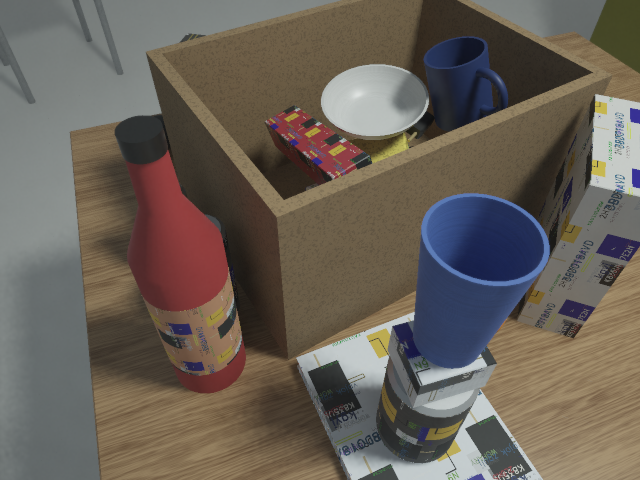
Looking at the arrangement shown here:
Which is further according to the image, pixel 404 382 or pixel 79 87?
pixel 79 87

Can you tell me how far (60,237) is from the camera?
62.32 inches

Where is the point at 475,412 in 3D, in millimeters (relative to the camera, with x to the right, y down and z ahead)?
(151, 168, 492)

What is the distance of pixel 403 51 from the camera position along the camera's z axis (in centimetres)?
74.5

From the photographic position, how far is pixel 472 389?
389mm

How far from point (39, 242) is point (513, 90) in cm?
146.7

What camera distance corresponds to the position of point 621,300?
0.60 meters

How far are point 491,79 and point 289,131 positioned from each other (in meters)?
0.23

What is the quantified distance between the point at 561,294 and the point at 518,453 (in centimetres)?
16.8

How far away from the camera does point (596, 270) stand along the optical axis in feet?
1.60

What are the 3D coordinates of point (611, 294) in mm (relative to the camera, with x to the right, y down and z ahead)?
(352, 66, 610)

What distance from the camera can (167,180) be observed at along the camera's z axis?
34.6 centimetres

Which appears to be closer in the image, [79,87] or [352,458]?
[352,458]

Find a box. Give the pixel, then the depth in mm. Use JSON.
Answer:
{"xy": [314, 146], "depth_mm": 541}

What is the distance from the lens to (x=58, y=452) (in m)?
1.14

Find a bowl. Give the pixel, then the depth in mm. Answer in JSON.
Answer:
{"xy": [375, 101], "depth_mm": 624}

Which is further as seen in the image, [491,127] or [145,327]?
[145,327]

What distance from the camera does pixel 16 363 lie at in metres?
1.29

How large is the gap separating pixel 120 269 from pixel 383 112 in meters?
0.38
